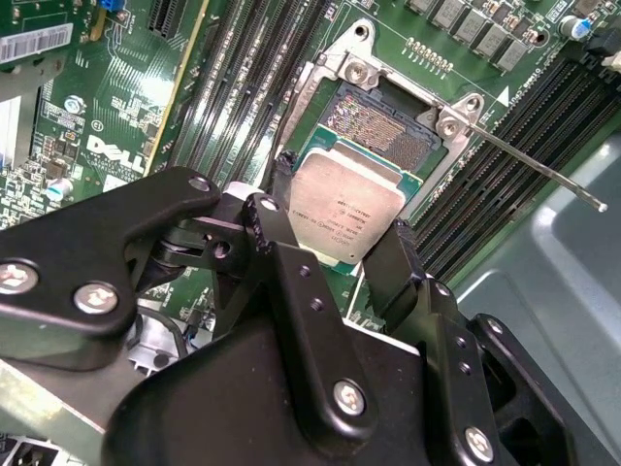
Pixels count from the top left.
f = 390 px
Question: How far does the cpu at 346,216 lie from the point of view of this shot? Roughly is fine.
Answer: That's 15cm.

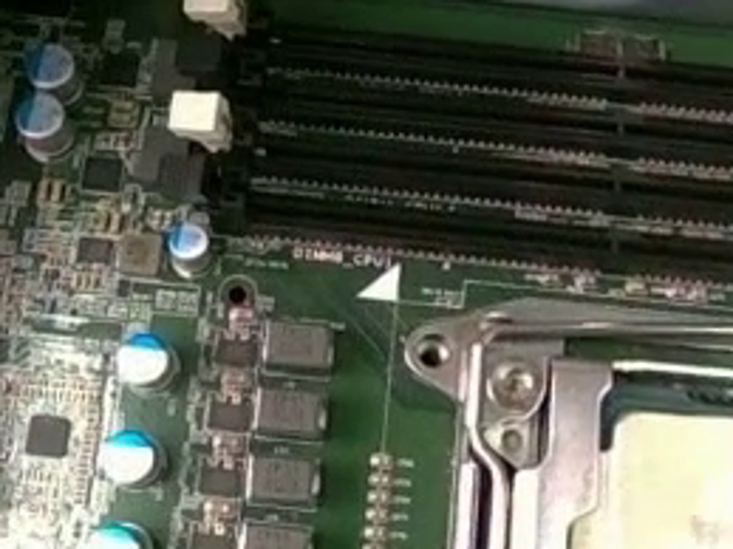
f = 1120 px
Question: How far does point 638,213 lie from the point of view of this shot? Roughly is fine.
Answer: That's 19cm.

